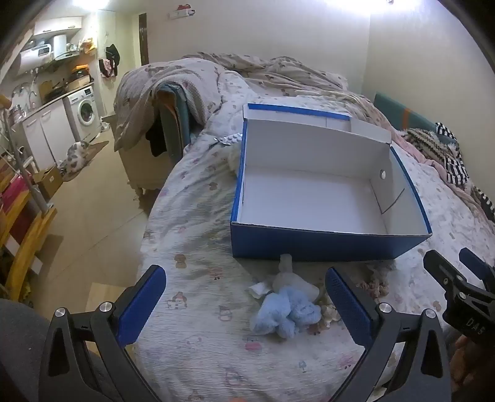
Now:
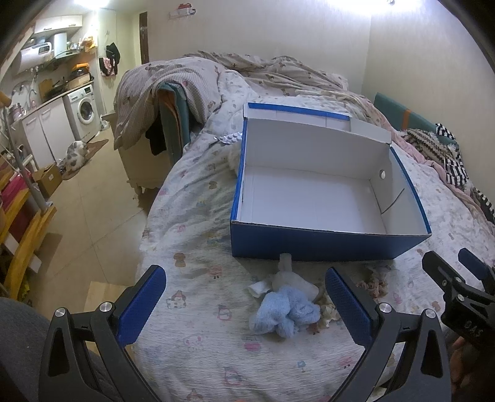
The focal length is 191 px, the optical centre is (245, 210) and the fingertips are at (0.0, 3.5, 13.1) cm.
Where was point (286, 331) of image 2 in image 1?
[287, 331]
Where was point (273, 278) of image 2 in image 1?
[274, 279]
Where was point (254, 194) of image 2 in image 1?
[254, 195]
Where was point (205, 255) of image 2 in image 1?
[206, 256]
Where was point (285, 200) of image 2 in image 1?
[285, 198]
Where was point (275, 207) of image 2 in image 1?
[275, 204]
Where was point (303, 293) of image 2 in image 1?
[304, 293]
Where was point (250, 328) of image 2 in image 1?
[251, 329]
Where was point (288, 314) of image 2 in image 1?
[288, 314]
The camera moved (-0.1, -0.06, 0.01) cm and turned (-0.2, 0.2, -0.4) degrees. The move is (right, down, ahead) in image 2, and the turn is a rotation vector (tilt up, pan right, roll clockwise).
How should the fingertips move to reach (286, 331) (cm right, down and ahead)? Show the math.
In image 1: (287, 331)
Lens distortion: too large to triangulate
Estimated depth ≈ 19.2 cm
Right of the camera ≈ 5.0 cm
Down from the camera ≈ 14.5 cm
From the fingertips = (right, down, depth) - fingertips = (5.0, 14.5, 19.2) - (0.0, 3.5, 13.1) = (5.0, 11.0, 6.1) cm
Is that point where the fingertips would close? no
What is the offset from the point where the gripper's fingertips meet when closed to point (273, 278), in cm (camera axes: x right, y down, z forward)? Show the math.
In image 1: (274, 279)
Lens distortion: small
With the camera's turn undone = (274, 279) rotated by (0.2, -0.2, 0.4) degrees = (273, 278)
Disparity in x = 273 - 273 = 0 px, too small to triangulate
Estimated depth ≈ 24.4 cm
Right of the camera ≈ 3.8 cm
Down from the camera ≈ 9.2 cm
From the fingertips = (right, down, depth) - fingertips = (3.8, 9.2, 24.4) - (0.0, 3.5, 13.1) = (3.8, 5.7, 11.3) cm
Is that point where the fingertips would close? no
